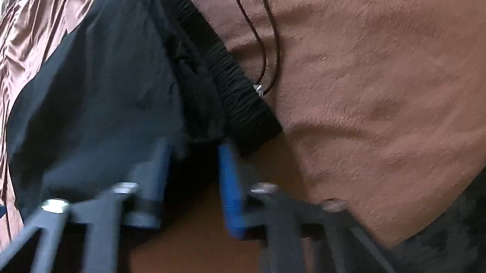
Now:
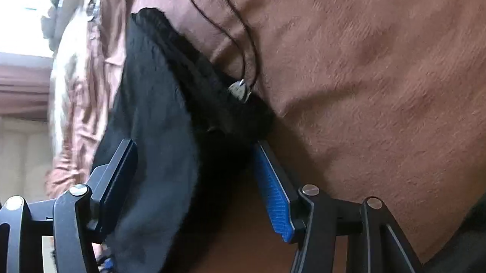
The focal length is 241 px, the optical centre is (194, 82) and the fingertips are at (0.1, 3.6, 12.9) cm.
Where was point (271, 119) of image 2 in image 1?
[275, 131]
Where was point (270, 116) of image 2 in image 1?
[276, 129]
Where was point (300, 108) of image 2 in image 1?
[308, 131]
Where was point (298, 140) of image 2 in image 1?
[294, 157]
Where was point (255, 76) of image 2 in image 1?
[271, 84]
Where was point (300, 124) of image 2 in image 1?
[301, 144]
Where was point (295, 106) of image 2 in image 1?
[304, 127]
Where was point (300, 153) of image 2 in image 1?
[290, 166]
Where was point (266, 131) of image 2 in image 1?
[265, 139]
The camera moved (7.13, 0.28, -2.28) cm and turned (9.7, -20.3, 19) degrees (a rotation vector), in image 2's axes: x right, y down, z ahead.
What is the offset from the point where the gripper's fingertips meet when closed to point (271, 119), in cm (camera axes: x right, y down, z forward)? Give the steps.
In image 1: (275, 131)
Lens distortion: small
Without the rotation = (275, 131) rotated by (-9.7, 20.3, -19) degrees = (419, 137)
Shift in x = 419 - 271 = 148 px
Pixels from centre = 419 - 194 = 225 px
Depth = (focal length · move right - pixels from centre · move ahead) / shift = (241 · 7.13 - 225 · (-2.28)) / 148 = (1718.33 - (-513)) / 148 = 2231.33 / 148 = 15.1 cm
Right of the camera ≈ 5.0 cm
Down from the camera ≈ 2.4 cm
Offset = (right, down, depth) - fingertips = (5.0, 2.4, 15.1) - (0.1, 3.6, 12.9) = (4.9, -1.2, 2.2) cm
Between the fingers? no
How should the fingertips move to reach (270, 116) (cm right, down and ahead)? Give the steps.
In image 1: (276, 129)
Lens distortion: small
Without the rotation = (276, 129) rotated by (-9.7, 20.3, -19) degrees = (419, 134)
Shift in x = 419 - 270 = 149 px
Pixels from centre = 419 - 194 = 225 px
Depth = (focal length · move right - pixels from centre · move ahead) / shift = (241 · 7.13 - 225 · (-2.28)) / 149 = (1718.33 - (-513)) / 149 = 2231.33 / 149 = 15.0 cm
Right of the camera ≈ 4.9 cm
Down from the camera ≈ 2.2 cm
Offset = (right, down, depth) - fingertips = (4.9, 2.2, 15.0) - (0.1, 3.6, 12.9) = (4.8, -1.4, 2.1) cm
Between the fingers? no
